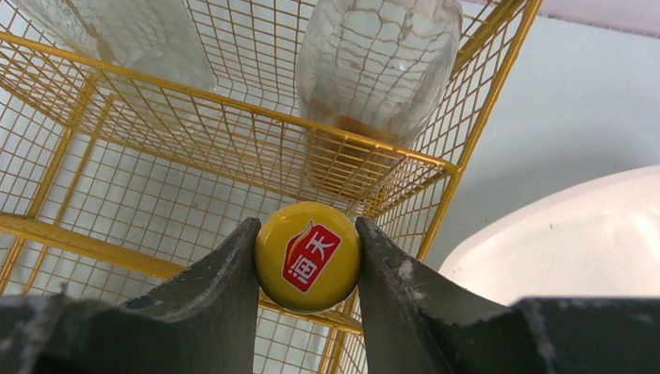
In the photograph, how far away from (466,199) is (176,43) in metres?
0.280

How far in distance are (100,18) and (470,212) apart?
32.2cm

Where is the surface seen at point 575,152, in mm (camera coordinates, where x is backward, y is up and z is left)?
(-394, 33, -233)

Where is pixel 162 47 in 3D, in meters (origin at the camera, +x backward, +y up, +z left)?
(-0.184, 0.065, 0.078)

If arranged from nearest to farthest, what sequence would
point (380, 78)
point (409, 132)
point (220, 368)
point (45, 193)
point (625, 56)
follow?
point (220, 368) < point (380, 78) < point (409, 132) < point (45, 193) < point (625, 56)

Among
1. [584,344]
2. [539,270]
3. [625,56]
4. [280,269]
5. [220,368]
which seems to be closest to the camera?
[584,344]

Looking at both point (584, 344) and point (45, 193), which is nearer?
point (584, 344)

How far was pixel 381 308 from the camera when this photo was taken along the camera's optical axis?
93 mm

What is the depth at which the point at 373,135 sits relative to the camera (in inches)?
6.68

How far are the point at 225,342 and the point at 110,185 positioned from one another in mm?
309

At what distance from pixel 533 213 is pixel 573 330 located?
293 millimetres

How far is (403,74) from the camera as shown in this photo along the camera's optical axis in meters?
0.138

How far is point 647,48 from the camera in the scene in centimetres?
42.0

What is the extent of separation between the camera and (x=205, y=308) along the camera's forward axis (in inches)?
2.67

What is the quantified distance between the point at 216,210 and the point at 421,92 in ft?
0.789

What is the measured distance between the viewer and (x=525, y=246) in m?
0.366

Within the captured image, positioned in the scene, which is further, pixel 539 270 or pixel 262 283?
pixel 539 270

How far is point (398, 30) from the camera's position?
0.123m

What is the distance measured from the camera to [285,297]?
0.116 m

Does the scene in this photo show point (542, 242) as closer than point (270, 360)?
No

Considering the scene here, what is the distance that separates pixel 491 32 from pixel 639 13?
0.345m

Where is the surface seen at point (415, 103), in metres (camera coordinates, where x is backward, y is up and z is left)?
(-0.151, 0.031, -0.031)

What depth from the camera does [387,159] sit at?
0.183 meters
